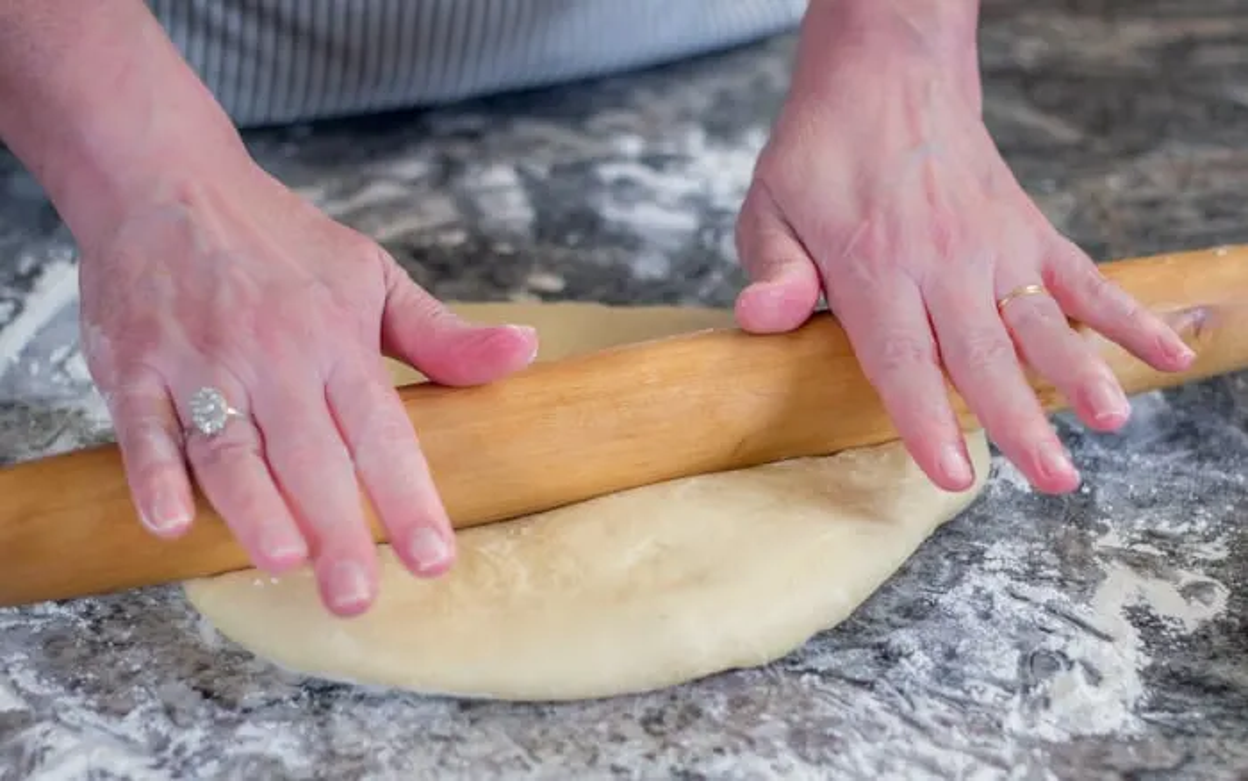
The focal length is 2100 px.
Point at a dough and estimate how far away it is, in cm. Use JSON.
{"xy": [614, 569], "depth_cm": 67.3}
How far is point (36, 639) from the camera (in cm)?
67.0
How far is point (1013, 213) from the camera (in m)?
0.718
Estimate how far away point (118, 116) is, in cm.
68.9
